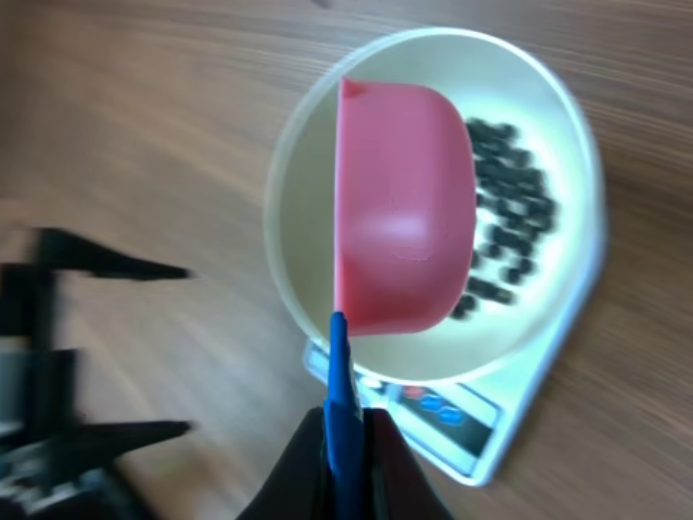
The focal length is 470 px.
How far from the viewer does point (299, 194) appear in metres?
0.279

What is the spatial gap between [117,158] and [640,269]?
53.5 centimetres

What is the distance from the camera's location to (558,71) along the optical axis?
0.920 ft

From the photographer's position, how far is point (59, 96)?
629mm

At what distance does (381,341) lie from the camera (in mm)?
256

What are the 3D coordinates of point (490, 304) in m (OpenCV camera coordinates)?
(0.080, 0.024, 0.259)

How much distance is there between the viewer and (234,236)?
0.435 meters

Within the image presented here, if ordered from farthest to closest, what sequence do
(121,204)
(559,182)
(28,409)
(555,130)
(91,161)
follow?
(91,161)
(121,204)
(28,409)
(559,182)
(555,130)

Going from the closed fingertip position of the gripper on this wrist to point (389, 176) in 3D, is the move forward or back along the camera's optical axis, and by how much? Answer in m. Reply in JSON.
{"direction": "forward", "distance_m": 0.022}

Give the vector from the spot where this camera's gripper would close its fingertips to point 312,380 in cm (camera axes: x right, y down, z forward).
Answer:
(-2.8, 6.4, 28.8)

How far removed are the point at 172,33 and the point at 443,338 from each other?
438 millimetres

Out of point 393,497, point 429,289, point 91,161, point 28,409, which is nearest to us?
point 393,497

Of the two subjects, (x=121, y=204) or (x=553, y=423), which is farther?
(x=121, y=204)

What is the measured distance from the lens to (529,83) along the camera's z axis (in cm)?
20.1

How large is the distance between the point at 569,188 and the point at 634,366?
4.26 inches

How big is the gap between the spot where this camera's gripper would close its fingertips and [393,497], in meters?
0.035

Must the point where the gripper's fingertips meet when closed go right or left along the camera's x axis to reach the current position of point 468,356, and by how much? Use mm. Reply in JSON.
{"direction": "right", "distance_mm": 59}

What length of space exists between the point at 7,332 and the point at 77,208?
394 millimetres

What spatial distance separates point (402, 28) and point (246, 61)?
16.2 centimetres

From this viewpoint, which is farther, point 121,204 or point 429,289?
point 121,204

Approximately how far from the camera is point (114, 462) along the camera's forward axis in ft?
1.781

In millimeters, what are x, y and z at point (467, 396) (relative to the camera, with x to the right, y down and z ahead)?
(74, 84, 286)

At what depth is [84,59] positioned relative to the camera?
0.597m

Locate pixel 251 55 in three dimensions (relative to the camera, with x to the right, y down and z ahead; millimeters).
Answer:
(-86, -187, 426)

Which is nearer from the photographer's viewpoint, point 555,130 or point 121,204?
point 555,130

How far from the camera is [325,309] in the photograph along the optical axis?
267 millimetres

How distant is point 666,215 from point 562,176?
6.7cm
